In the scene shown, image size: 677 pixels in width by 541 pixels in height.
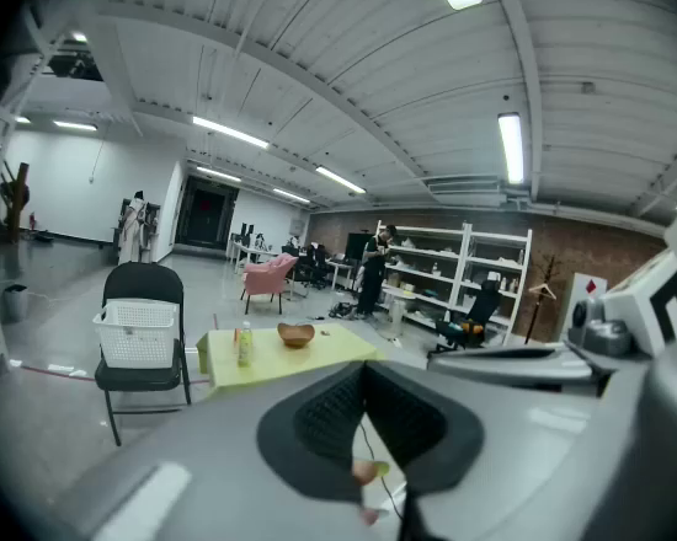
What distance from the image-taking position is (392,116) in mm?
1864

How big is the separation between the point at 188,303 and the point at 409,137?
12.388 feet

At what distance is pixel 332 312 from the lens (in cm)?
302.7

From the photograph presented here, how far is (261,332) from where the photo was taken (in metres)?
1.146

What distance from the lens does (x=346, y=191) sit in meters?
5.142

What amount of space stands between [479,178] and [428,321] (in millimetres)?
2617

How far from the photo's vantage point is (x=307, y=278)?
3.617 meters

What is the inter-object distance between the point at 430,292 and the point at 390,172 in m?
2.472

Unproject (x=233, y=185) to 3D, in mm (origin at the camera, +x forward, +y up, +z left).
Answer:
(4963, 2522, 3180)

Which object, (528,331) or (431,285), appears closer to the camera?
(528,331)

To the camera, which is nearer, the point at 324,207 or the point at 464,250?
the point at 464,250

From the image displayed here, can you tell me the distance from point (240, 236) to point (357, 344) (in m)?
4.803

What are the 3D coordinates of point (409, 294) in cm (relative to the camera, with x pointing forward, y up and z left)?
(261.7, -36.2, -104.7)

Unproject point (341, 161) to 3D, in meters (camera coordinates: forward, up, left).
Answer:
(3.425, 2.193, -0.024)

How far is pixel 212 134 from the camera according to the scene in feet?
7.679

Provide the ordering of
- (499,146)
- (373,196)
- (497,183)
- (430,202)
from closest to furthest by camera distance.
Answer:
(499,146) < (497,183) < (430,202) < (373,196)

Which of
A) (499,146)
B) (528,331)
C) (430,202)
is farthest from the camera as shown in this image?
(430,202)

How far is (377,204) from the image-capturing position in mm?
4949

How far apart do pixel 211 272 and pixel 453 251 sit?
5.268m

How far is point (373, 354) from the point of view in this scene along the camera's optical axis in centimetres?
118.2

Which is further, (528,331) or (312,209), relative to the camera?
(312,209)

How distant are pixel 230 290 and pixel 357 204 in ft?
13.786

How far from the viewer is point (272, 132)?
107.77 inches
